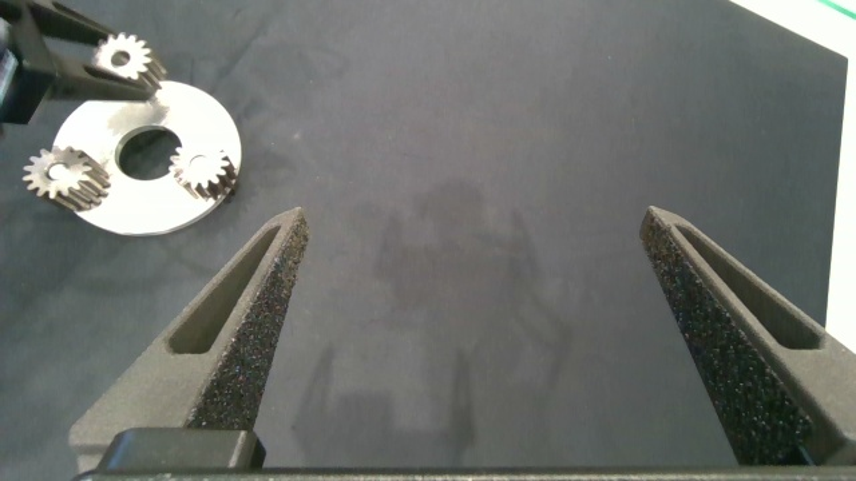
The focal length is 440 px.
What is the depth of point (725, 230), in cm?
42.4
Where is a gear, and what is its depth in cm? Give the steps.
Location: (67, 175)
Edge pixels: (56, 202), (78, 152)
Size in the image = √((78 - 56)² + (202 - 152)²) = 55 px
Actual size ≈ 4.0 cm
Distance = focal length · actual size / size in the image = 440 · 4.0 / 55 = 32.0 cm
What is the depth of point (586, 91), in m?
0.450
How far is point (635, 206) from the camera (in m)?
0.416
